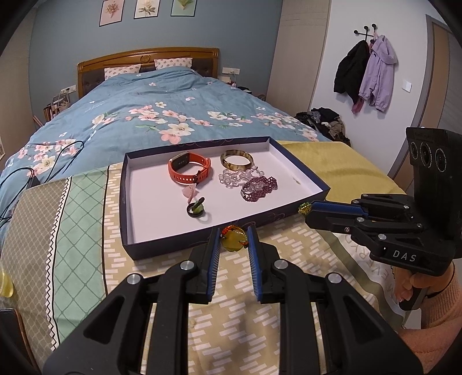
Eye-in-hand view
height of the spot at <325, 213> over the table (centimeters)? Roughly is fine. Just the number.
8

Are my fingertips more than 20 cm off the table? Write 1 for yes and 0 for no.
0

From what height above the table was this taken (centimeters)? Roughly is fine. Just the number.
18

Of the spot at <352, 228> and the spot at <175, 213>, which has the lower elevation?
spot at <175, 213>

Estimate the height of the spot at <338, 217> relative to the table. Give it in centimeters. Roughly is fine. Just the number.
9

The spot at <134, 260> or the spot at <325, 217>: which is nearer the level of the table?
spot at <134, 260>

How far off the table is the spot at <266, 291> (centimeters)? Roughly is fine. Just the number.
10

